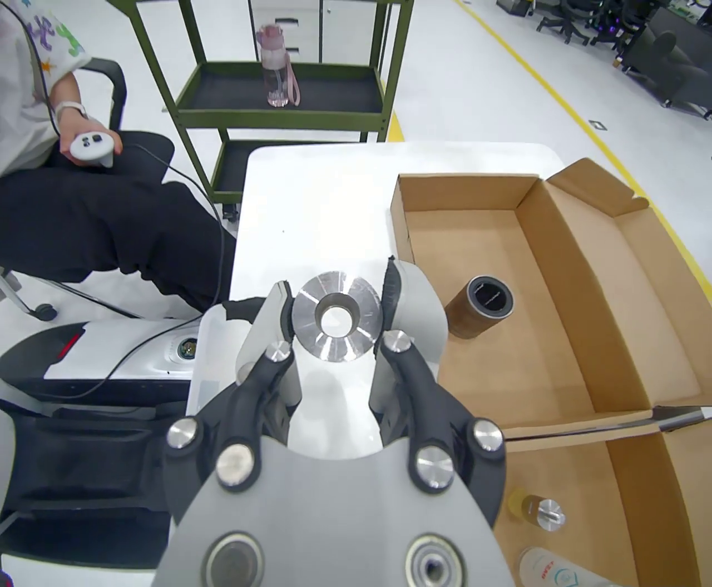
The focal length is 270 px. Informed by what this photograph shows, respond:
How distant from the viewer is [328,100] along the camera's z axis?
875 millimetres

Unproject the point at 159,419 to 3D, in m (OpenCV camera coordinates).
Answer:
(-0.412, 0.308, 0.559)

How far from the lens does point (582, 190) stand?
0.37 m

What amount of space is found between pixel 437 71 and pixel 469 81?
0.23 m

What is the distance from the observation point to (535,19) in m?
2.59

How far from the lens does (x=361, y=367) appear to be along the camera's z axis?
0.30 metres

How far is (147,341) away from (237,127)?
64.2 cm

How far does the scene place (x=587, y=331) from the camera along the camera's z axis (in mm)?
291

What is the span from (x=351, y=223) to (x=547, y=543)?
1.406 feet

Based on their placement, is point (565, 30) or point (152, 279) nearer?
point (152, 279)

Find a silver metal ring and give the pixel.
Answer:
(357, 302)

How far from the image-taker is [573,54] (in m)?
2.13

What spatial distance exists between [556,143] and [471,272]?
5.436 feet

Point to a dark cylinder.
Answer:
[481, 304]

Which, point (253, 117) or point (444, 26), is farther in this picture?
point (444, 26)

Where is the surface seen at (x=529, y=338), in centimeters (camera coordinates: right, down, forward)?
(22.5, 7.3, 31.6)

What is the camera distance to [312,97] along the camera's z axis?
883 mm

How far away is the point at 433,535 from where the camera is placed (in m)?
0.05

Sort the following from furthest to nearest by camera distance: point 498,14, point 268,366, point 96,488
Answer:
1. point 498,14
2. point 96,488
3. point 268,366
